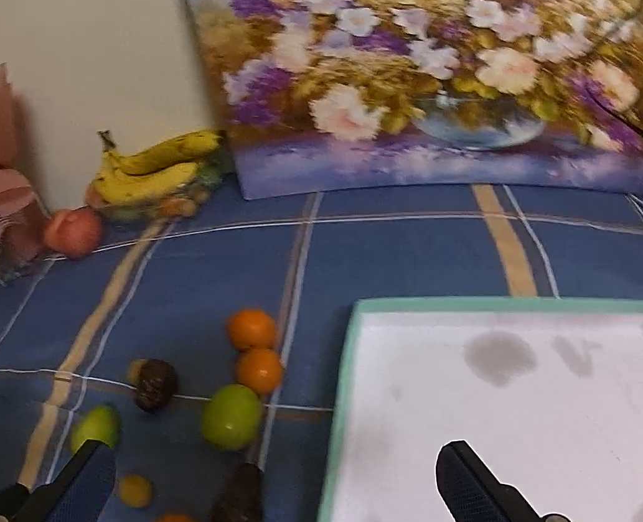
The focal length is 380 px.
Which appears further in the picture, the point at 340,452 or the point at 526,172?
the point at 526,172

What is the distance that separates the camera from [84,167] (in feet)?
1.887

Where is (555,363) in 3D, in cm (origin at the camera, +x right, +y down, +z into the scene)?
(18.4, 6.8, 24.8)

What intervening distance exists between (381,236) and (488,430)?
221 millimetres

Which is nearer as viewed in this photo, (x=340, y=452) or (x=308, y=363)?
(x=340, y=452)

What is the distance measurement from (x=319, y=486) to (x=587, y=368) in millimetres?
224

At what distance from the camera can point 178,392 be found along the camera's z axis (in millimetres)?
286

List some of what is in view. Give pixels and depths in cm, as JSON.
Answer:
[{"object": "avocado", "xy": [238, 504], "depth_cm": 18.5}, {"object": "white tray", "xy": [511, 448], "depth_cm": 20.8}, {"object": "green apple", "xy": [231, 416], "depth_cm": 23.0}, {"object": "flower painting", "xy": [423, 44], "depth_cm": 37.5}]

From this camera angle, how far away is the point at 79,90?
0.492 meters

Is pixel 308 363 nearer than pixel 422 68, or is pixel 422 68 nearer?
pixel 308 363

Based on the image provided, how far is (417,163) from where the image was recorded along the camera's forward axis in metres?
0.446

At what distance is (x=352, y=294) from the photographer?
33.5 centimetres

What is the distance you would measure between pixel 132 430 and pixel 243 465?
0.379 ft

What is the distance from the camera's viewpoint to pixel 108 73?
1.564 feet

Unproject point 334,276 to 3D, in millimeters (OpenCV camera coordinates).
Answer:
(12, 14, 355)

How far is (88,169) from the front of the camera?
57.7 cm

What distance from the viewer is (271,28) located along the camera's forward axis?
15.27 inches

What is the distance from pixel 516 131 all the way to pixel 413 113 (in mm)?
129
